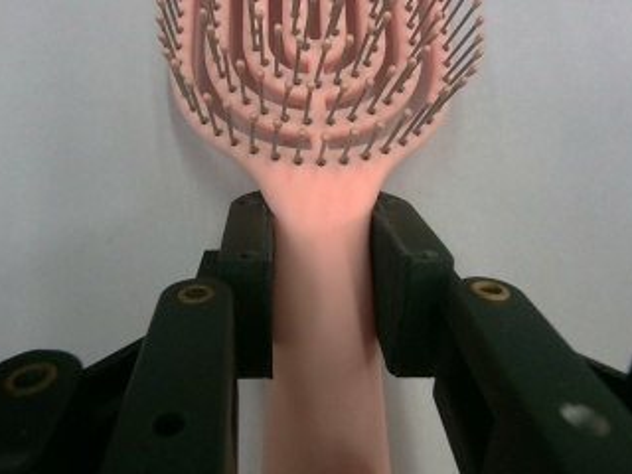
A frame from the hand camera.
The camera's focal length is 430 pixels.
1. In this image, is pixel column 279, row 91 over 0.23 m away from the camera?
no
